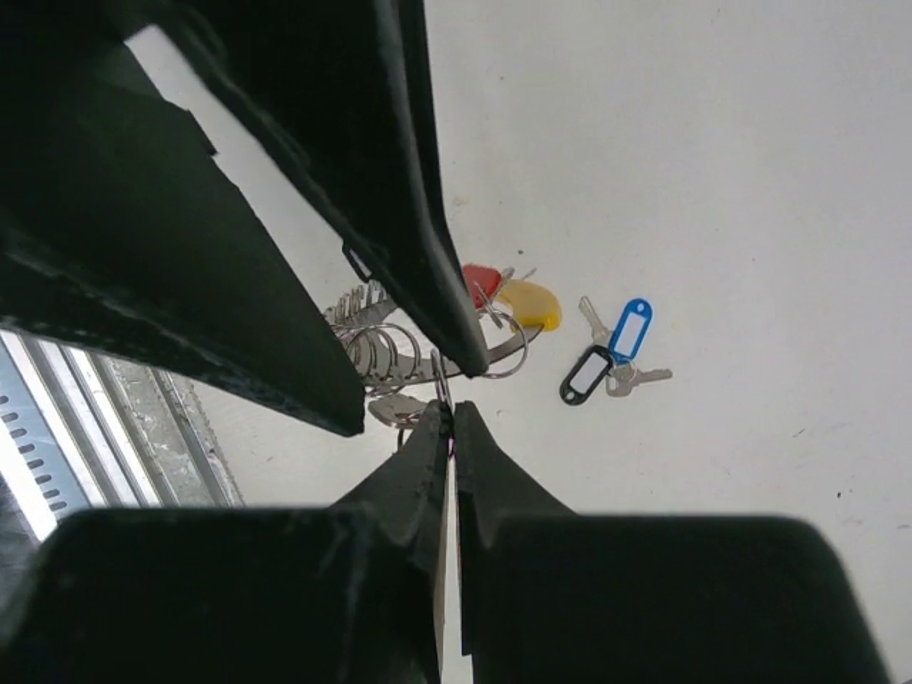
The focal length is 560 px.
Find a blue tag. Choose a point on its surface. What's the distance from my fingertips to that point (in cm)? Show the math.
Where the fingertips would meet: pixel (452, 411), depth ≈ 14.9 cm
Blue tag: pixel (634, 321), depth ≈ 39.8 cm
Forward = object depth − fingertip depth = 39.8 − 14.9 = 24.9 cm
Right of the fingertips ≈ 12.8 cm
Down from the fingertips ≈ -3.5 cm
Distance = √(forward² + right² + down²) = √(24.9² + 12.8² + (-3.5)²) = 28.2 cm
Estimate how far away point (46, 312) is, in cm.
6.3
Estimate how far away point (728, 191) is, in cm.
39.4
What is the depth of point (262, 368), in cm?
8.4
